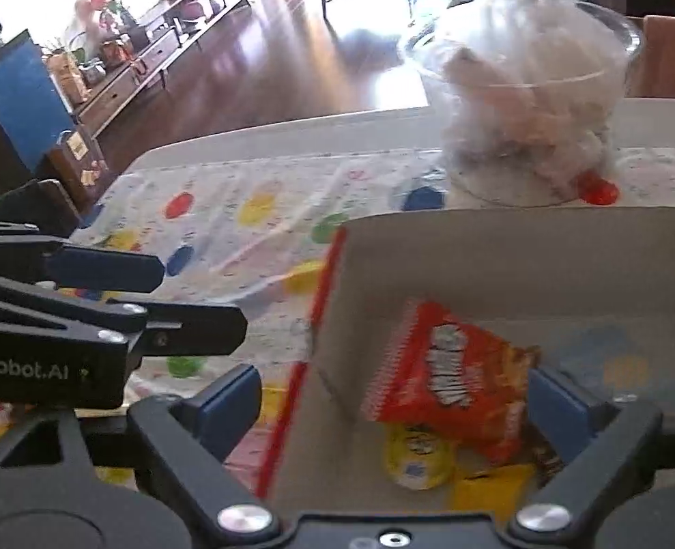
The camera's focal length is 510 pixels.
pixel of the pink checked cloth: not in the image
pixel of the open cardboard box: column 544, row 261
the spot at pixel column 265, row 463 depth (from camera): 25.1 cm
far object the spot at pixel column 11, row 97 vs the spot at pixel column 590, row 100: the spot at pixel column 11, row 97
